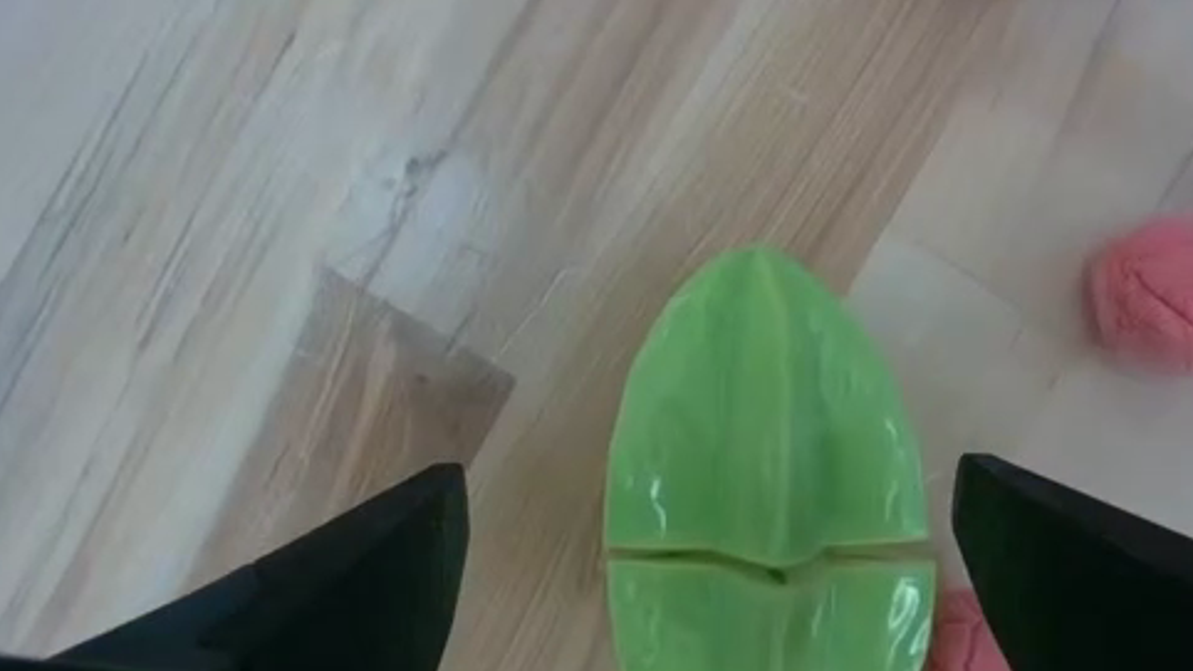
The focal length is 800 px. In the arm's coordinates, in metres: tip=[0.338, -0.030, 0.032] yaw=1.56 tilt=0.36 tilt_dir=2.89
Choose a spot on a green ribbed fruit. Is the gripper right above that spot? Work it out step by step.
Green ribbed fruit: pixel (768, 508)
Going straight down, the gripper lands at: (701, 488)
Offset right in the picture ≈ 0.008 m
Offset up in the picture ≈ -0.002 m
Picture right, in the arm's axes = (cos(yaw), sin(yaw)) = (cos(1.56), sin(1.56)) = (0.011, 1.000)
Picture up, in the arm's axes = (-sin(yaw), cos(yaw)) = (-1.000, 0.011)
Move = offset right * picture right + offset up * picture up = 0.008 * (0.011, 1.000) + (-0.002) * (-1.000, 0.011) = (0.002, 0.008) m
New position = tip + move = (0.338, -0.030) + (0.002, 0.008) = (0.340, -0.022) m
Length of the move = sqrt(0.002^2 + 0.008^2) = 0.008 m
Lined up (within 0.02 m)? 0.008 < 0.02, so yes
